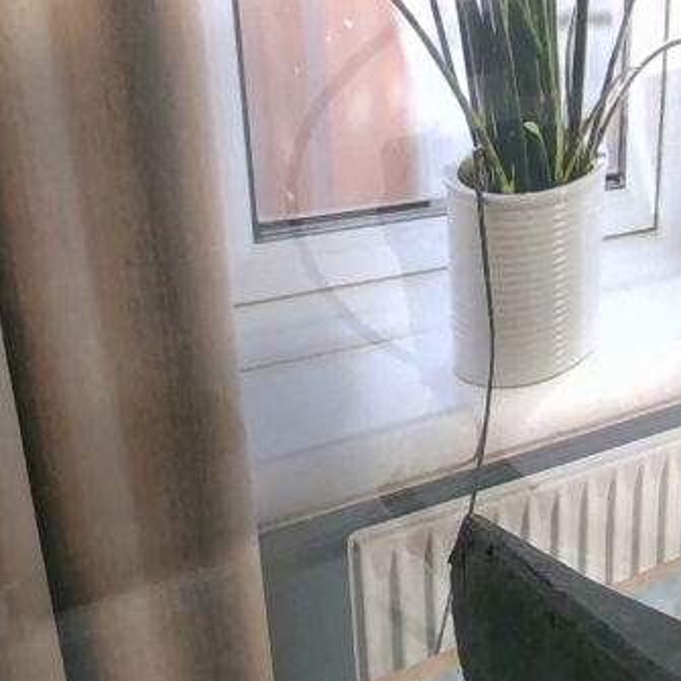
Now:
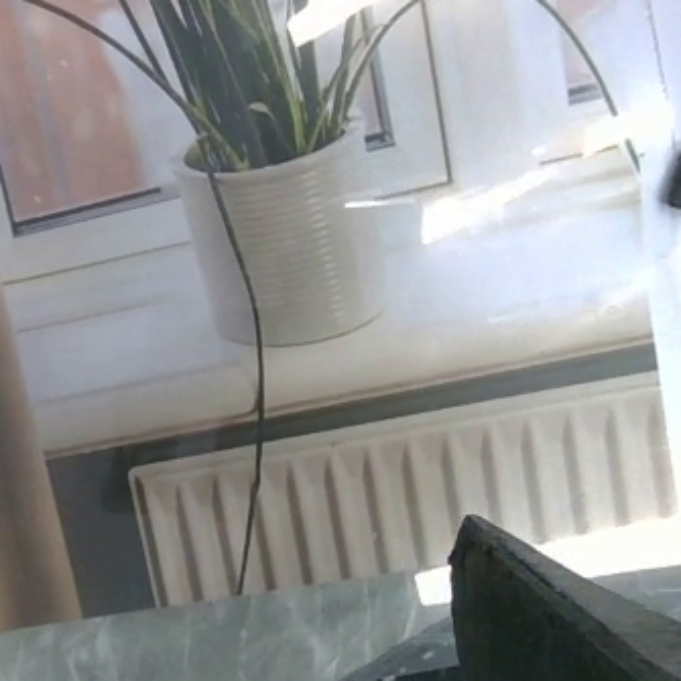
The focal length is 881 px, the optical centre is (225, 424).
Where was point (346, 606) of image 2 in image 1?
out of view
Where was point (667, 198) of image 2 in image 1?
moved
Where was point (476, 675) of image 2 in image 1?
on the gripper
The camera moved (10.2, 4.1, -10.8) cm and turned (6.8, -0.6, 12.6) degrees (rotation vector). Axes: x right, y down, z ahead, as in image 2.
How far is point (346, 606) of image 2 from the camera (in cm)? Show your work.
Same point in image 1: out of view, so can't triangulate
Depth by eye ≈ 36.6 cm
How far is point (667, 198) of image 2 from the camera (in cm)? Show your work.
Same point in image 1: it moved, so can't triangulate
Depth by eye ≈ 19.5 cm
